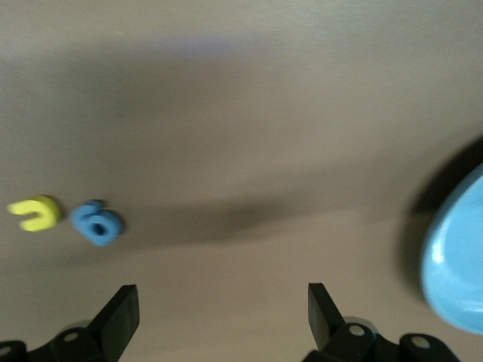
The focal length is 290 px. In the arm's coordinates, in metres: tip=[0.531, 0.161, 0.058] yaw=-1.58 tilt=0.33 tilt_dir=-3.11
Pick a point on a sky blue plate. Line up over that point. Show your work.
Sky blue plate: pixel (451, 264)
Where the gripper would land: (226, 225)
Error right in the image ≈ 0.181 m
Error up in the image ≈ -0.039 m
Image right, in the arm's axes = (cos(yaw), sin(yaw)) = (cos(-1.58), sin(-1.58)) = (-0.009, -1.000)
Image up, in the arm's axes = (-sin(yaw), cos(yaw)) = (1.000, -0.009)
Move = error right × image right + error up × image up = 0.181 × (-0.009, -1.000) + (-0.039) × (1.000, -0.009) = (-0.041, -0.181) m
Goal = tip + move = (0.531, 0.161) + (-0.041, -0.181) = (0.490, -0.020) m
Length of the move = √((-0.041)² + (-0.181)²) = 0.186 m
Lined up before moving (within 0.02 m)? 0.186 ≥ 0.02, so no
